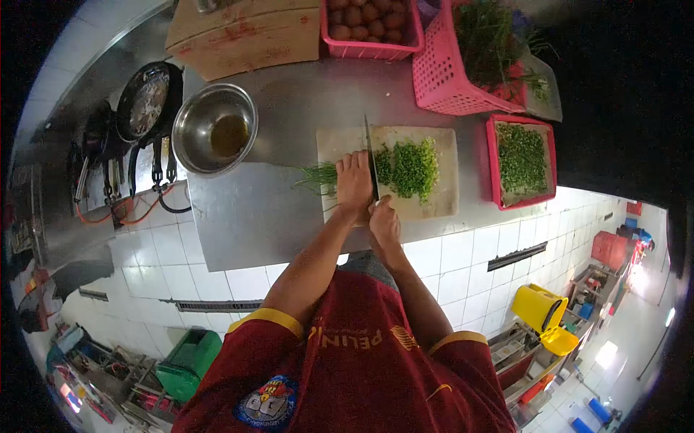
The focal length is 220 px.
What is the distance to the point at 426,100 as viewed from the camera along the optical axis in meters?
0.430

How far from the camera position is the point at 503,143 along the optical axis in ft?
1.726

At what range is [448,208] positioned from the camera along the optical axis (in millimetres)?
536

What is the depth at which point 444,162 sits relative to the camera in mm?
512

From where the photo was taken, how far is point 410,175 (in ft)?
1.636

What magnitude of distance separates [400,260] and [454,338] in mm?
190

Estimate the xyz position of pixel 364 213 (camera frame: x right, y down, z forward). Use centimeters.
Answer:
(3.9, -1.6, 47.9)

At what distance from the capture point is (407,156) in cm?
49.1

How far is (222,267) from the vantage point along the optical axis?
0.486m

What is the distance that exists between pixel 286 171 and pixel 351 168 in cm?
14.6

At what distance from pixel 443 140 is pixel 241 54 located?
548mm

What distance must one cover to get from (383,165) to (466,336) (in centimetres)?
39.5

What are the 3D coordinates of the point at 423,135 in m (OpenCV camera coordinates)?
(0.189, -0.210, 0.496)

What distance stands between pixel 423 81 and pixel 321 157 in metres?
0.295

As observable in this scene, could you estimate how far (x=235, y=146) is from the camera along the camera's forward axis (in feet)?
1.480

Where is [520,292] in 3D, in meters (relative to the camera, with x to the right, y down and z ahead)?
(1.813, 0.753, 1.702)

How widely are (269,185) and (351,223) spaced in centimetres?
20.2

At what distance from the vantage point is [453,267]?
1.517 meters
